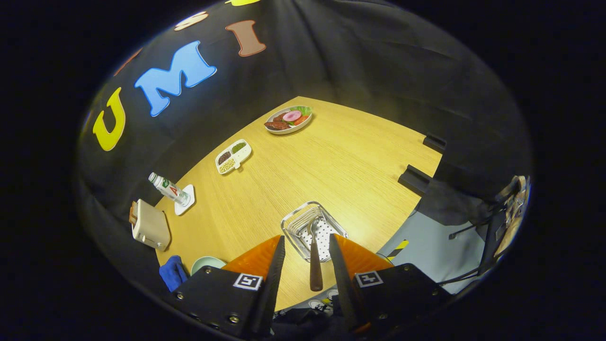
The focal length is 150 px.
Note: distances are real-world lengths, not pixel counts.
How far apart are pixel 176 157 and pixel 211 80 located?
1.524 ft

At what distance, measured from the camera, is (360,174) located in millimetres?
366

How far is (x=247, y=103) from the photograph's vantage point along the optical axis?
67.9cm

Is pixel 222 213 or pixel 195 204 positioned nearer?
pixel 222 213

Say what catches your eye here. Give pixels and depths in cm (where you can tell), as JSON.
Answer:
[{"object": "pale wood-grain table", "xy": [350, 161], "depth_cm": 40.2}, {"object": "square silver wire cutlery holder", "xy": [325, 242]}, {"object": "blue cloth", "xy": [173, 273]}, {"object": "brown-handled metal utensil", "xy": [315, 258]}, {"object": "cream toaster", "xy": [150, 225]}]

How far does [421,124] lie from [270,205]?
62.2cm

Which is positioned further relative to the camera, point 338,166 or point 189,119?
point 189,119

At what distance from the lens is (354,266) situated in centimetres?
8.1

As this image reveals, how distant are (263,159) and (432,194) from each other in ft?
3.264

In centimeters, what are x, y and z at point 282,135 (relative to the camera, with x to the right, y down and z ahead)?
(-9.3, -18.6, 58.1)

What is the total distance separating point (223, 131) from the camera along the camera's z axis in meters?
0.681

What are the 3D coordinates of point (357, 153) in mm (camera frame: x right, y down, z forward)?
(141, -76, 414)

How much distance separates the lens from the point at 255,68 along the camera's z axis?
0.571 m

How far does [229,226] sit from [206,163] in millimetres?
434

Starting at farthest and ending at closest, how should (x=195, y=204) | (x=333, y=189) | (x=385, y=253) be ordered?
(x=385, y=253)
(x=195, y=204)
(x=333, y=189)

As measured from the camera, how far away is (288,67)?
67.1 cm

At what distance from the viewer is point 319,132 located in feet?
1.729

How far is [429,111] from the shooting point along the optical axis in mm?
374
